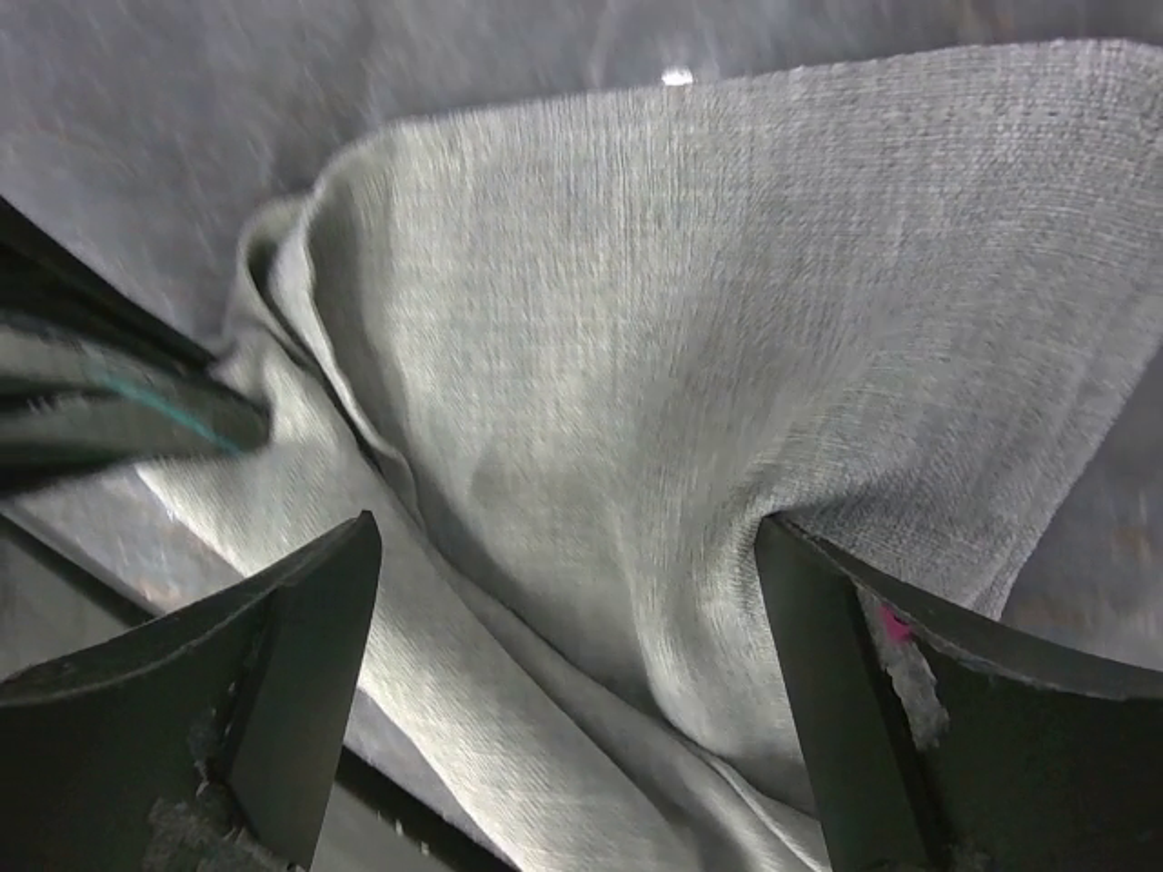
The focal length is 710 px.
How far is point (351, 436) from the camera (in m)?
0.18
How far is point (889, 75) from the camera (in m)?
0.11
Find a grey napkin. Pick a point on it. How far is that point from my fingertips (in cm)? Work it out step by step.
Where the fingertips would meet: pixel (569, 537), depth ≈ 14.9 cm
Grey napkin: pixel (611, 327), depth ≈ 14.8 cm
Ahead = object depth - fingertip depth = 14.8 - 14.9 = -0.1 cm
Right of the fingertips ≈ 0.9 cm
Down from the fingertips ≈ -4.4 cm
Total distance = √(ahead² + right² + down²) = √((-0.1)² + 0.9² + (-4.4)²) = 4.5 cm
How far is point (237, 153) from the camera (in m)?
0.18
